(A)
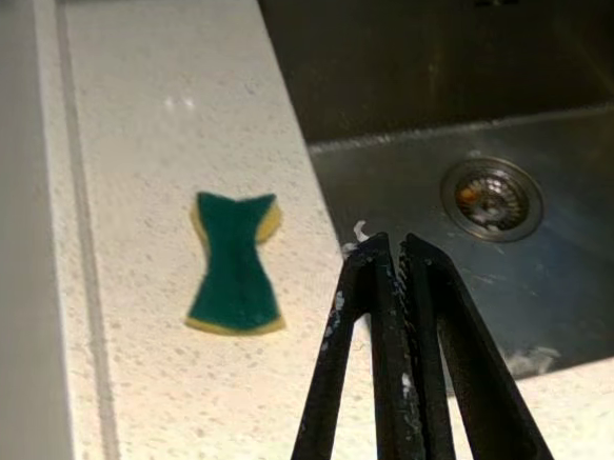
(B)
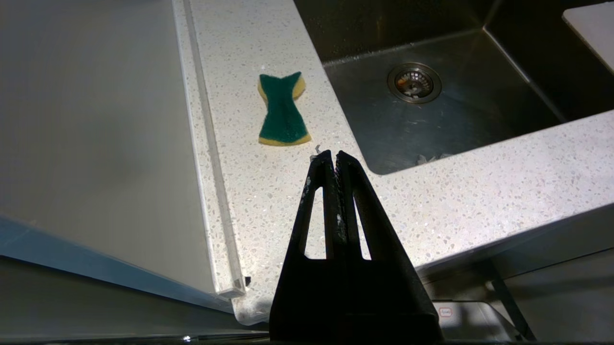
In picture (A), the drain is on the right.
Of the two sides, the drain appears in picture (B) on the right.
